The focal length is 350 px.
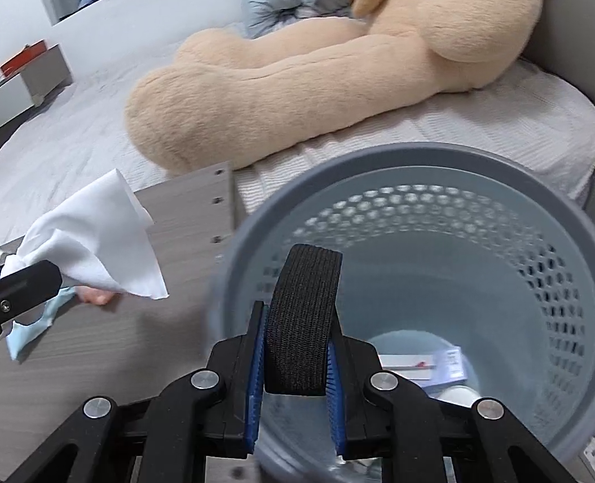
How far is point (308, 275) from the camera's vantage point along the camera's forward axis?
0.11 m

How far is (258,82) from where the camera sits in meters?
0.47

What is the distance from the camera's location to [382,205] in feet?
0.98

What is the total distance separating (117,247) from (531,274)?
0.971 feet

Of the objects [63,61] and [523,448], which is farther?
[63,61]

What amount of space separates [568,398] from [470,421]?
5.78 inches

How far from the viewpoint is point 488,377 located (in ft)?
0.98

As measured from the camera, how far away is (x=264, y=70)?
483mm

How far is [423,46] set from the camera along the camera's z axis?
48.0 centimetres

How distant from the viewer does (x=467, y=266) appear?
1.000ft

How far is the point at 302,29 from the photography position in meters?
0.67

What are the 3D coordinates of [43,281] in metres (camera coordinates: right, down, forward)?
(-0.115, 0.019, 0.125)

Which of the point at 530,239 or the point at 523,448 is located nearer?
the point at 523,448

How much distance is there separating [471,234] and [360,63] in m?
0.34

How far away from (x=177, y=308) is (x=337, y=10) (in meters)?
1.07

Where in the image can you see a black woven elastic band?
(302, 319)

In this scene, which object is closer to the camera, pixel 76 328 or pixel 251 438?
pixel 251 438

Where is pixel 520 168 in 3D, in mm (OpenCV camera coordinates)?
(168, -54, 218)
